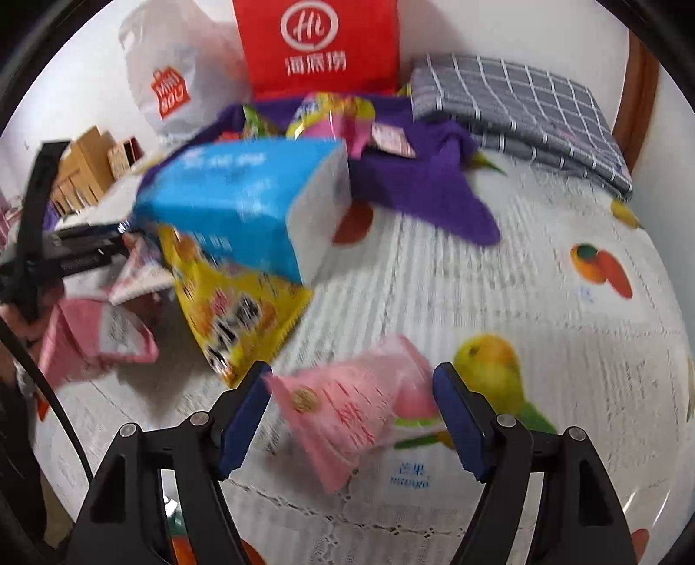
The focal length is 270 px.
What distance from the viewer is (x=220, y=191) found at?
12.9cm

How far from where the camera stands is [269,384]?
4.02 inches

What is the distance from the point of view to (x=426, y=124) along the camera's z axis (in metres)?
0.24

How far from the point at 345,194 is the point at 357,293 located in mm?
77

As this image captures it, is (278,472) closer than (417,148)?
Yes

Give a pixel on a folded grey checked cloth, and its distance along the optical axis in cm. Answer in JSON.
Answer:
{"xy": [521, 109], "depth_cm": 23.3}

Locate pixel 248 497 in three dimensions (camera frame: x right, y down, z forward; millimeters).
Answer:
(-49, 95, 92)

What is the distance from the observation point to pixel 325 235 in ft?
0.55

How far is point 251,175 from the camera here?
132 mm

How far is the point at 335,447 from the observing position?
0.10 meters

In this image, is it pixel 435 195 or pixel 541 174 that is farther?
pixel 541 174

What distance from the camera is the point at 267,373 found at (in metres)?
0.10

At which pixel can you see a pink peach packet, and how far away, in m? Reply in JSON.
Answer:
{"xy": [356, 404], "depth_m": 0.107}

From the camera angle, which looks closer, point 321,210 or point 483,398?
point 483,398

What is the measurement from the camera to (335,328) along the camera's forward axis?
0.470 feet

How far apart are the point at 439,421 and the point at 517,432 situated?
49 mm

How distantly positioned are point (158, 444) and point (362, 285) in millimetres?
132

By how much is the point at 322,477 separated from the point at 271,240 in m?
0.12

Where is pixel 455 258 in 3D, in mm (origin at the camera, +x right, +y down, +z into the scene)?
(67, -25, 166)
